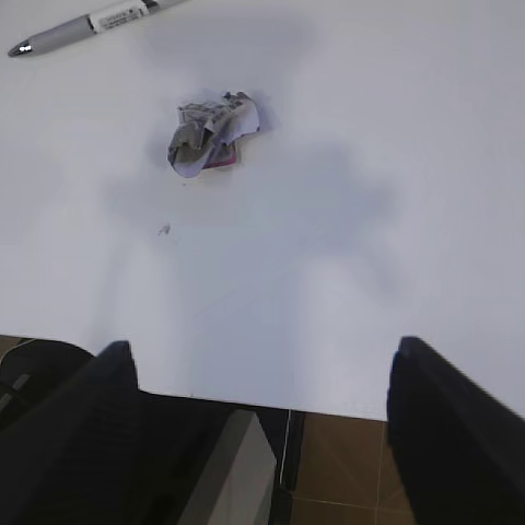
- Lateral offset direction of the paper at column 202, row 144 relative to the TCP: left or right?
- Left.
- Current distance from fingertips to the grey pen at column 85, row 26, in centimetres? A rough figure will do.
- 27 cm.
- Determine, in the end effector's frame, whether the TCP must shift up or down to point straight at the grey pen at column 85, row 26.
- Up.
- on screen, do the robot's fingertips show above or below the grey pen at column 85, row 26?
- Below.
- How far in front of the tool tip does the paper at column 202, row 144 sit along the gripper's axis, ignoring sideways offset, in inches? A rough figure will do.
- 8 in.
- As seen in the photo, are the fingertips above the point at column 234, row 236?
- No.
